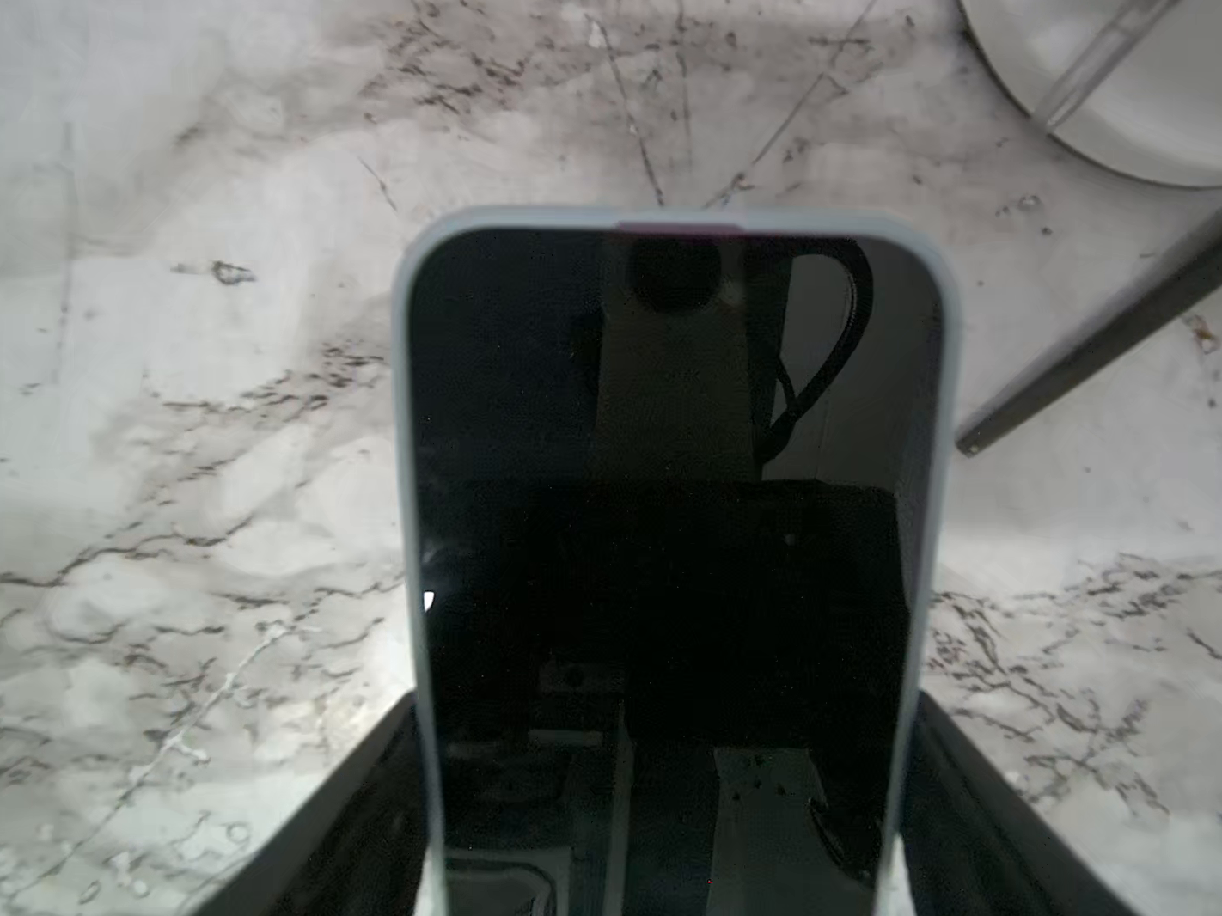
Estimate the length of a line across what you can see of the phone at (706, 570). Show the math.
Real size: about 7.2 cm
Edge pixels: (408, 570), (929, 570)
Apparent size = 929 - 408 = 521 px
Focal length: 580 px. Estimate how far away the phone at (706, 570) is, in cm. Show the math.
Depth = focal length * real size / apparent size = 580 * 7.2 / 521 = 8.0 cm
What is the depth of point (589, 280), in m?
0.07
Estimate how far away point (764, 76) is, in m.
0.12
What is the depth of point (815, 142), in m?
0.13
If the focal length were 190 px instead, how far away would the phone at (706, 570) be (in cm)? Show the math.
Depth = focal length * real size / apparent size = 190 * 7.2 / 521 = 2.6 cm
